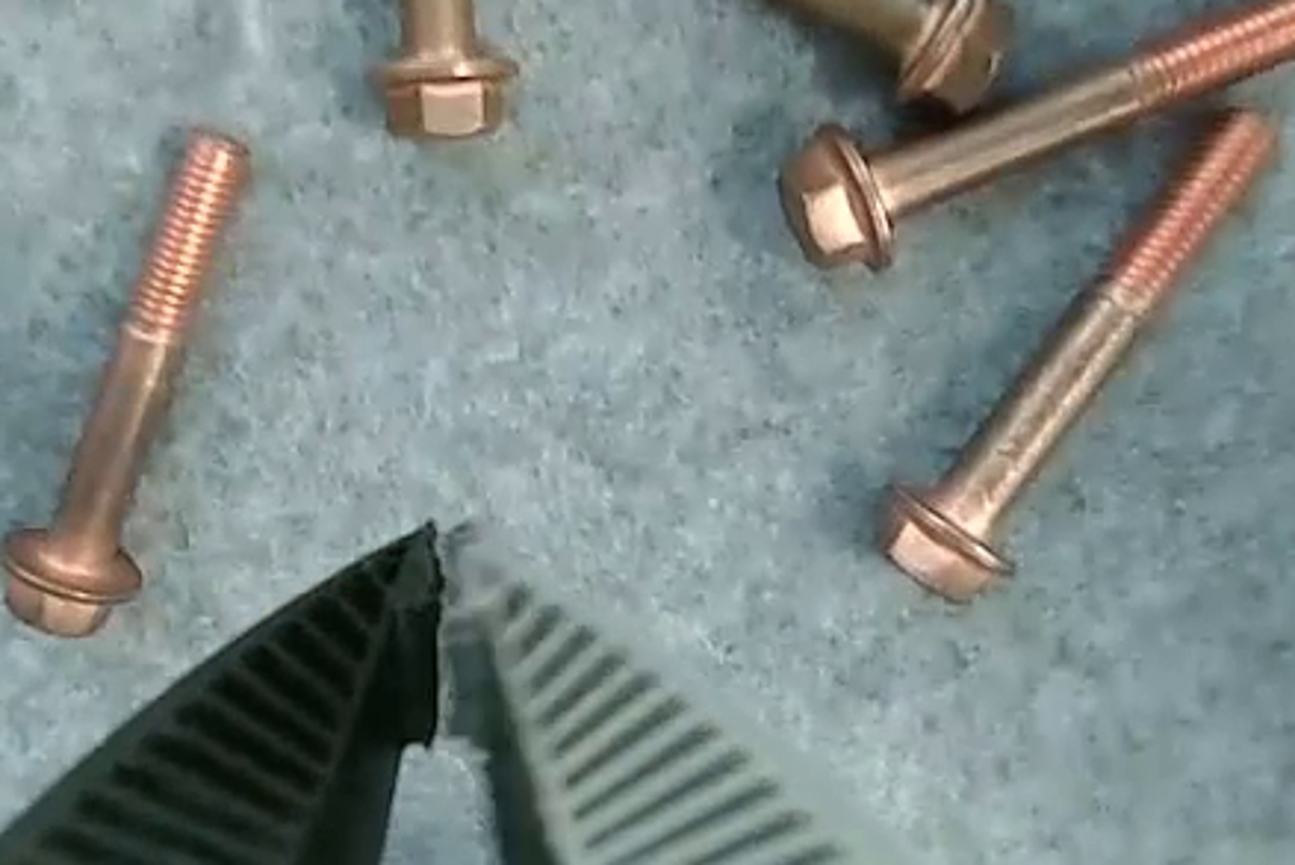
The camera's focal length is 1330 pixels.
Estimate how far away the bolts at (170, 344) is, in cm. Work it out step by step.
Physical span ≈ 7.1 cm
Endpoints: (42, 631), (250, 165)
Span in the image = sqrt((250 - 42)^2 + (631 - 165)^2) = 510 px
Depth = focal length * physical span / span in the image = 1330 * 7.1 / 510 = 18.5 cm
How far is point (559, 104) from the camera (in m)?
0.180
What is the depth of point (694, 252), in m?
0.183
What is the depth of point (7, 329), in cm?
19.4
